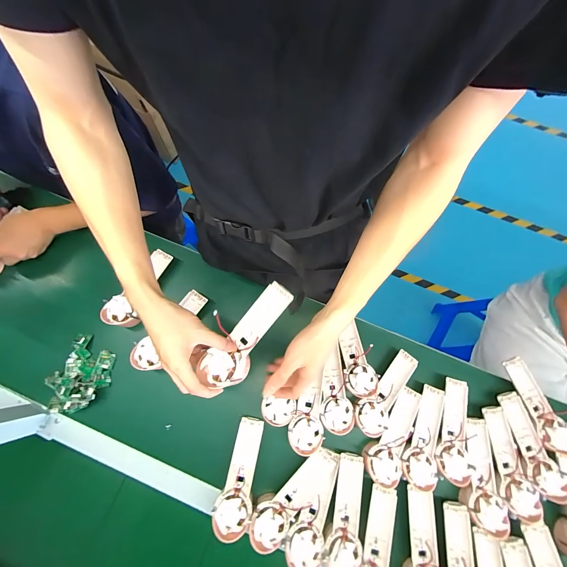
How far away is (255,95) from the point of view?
0.206 metres

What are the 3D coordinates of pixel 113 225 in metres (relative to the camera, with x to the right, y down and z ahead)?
(-0.201, -0.069, 0.320)

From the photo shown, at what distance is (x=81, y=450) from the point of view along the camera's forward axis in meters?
0.497

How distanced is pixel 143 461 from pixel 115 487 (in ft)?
0.205

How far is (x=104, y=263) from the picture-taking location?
2.199 ft

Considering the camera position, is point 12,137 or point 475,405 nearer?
point 12,137

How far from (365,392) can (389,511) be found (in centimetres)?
20.2

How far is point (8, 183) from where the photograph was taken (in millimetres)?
637

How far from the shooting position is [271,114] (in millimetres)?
216

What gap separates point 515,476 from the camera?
1.640 feet

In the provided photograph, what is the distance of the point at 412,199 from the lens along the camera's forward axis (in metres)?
0.320

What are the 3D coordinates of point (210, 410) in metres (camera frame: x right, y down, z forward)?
(-0.158, 0.276, 0.585)

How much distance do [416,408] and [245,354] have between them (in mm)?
366

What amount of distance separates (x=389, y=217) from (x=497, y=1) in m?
0.209

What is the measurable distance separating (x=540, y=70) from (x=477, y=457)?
1.968 ft

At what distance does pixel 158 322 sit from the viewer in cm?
33.4

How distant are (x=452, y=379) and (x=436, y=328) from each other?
85.9cm

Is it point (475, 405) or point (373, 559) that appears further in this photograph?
point (475, 405)

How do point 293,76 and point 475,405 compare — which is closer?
point 293,76

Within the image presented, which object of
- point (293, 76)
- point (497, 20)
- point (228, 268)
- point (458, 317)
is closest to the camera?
point (497, 20)

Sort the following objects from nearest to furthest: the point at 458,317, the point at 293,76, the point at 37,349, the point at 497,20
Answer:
the point at 497,20
the point at 293,76
the point at 37,349
the point at 458,317

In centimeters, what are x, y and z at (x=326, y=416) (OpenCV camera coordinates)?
(7.9, 24.5, 49.8)

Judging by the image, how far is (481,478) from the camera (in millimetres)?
496
